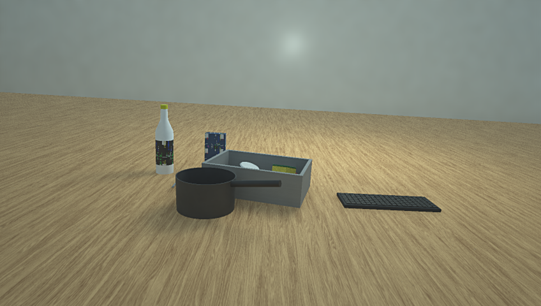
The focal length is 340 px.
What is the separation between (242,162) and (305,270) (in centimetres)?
63.3

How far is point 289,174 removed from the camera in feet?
3.891

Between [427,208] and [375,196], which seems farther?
[375,196]

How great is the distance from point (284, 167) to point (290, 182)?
0.093 m

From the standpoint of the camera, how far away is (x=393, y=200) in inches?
50.72

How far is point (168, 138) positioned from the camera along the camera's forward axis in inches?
57.71

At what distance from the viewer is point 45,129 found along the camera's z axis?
230.3 centimetres

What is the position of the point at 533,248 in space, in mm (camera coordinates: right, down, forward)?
(775, 283, 1001)

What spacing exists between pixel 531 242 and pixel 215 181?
1035mm

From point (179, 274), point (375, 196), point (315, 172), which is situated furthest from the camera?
point (315, 172)

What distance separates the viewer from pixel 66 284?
714 millimetres

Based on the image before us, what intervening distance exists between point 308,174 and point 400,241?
0.452 m

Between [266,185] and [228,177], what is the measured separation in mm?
221

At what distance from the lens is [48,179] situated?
1.340 metres

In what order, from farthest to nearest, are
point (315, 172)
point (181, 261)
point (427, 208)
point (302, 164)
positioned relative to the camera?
point (315, 172), point (302, 164), point (427, 208), point (181, 261)

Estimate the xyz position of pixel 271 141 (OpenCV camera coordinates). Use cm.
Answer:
(0.7, -7.8, 235.5)

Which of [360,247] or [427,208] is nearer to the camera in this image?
[360,247]

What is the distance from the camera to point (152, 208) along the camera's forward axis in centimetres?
112.7

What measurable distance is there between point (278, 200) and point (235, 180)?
0.633 ft

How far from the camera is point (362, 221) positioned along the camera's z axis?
1121 millimetres

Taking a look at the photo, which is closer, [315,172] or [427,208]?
[427,208]

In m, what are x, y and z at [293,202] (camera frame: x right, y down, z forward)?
(0.083, 0.176, 1.204)

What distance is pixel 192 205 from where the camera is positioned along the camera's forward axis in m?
1.057
